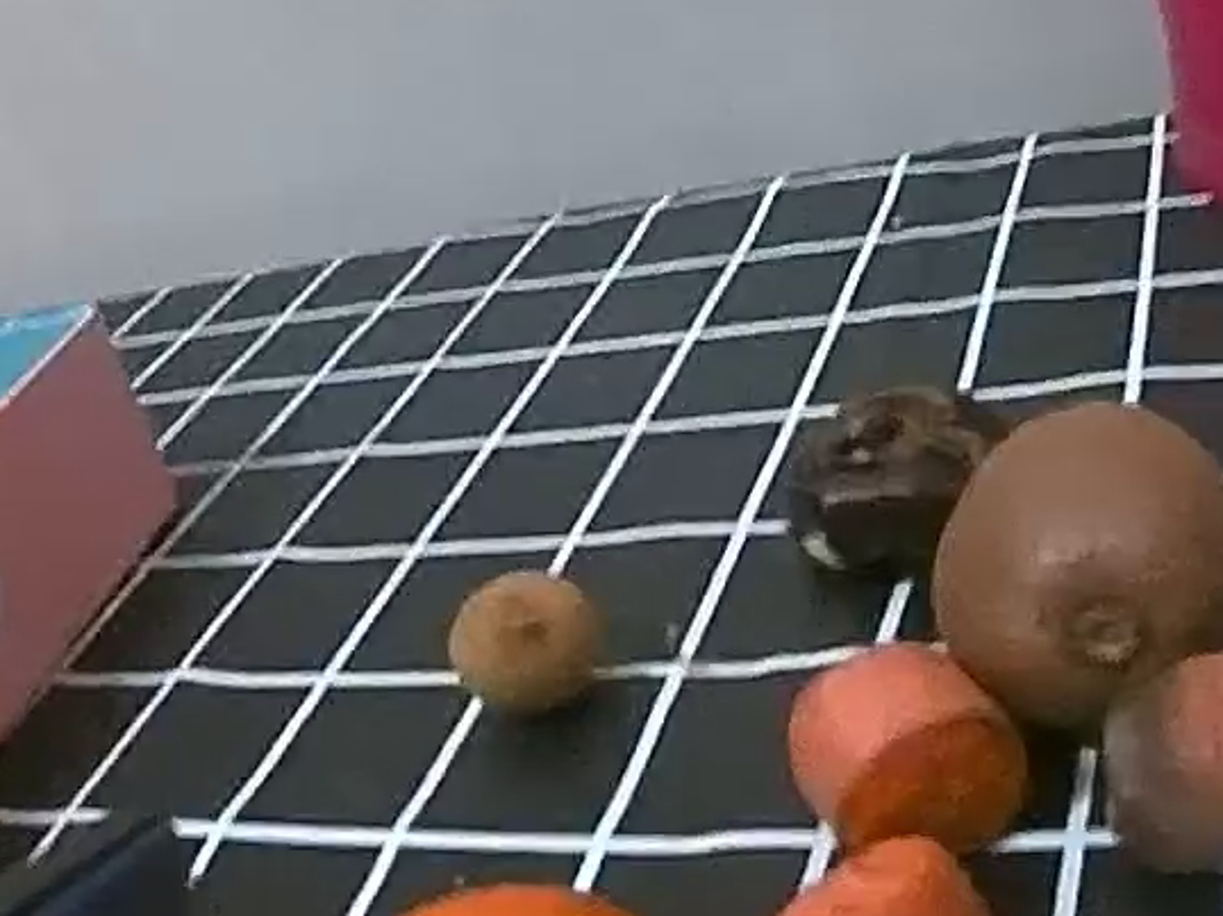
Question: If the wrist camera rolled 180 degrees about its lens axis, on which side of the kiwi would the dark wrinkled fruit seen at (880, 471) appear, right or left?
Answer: Right

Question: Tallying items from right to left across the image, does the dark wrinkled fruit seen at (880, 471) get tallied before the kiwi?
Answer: No

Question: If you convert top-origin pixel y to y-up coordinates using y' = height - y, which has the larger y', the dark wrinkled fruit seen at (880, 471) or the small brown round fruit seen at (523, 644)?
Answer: The dark wrinkled fruit

